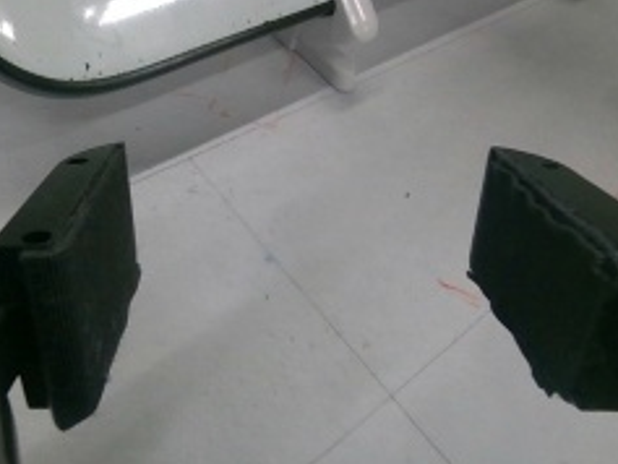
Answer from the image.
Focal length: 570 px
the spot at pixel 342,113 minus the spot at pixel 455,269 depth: 2.8 cm
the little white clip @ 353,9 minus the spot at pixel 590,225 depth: 10.7 cm
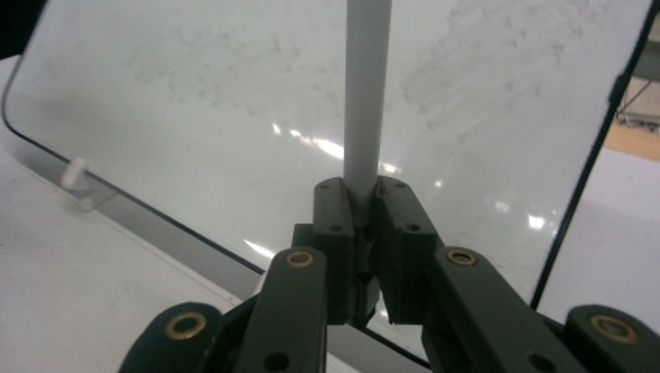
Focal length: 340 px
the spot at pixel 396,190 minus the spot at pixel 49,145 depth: -15.3 cm
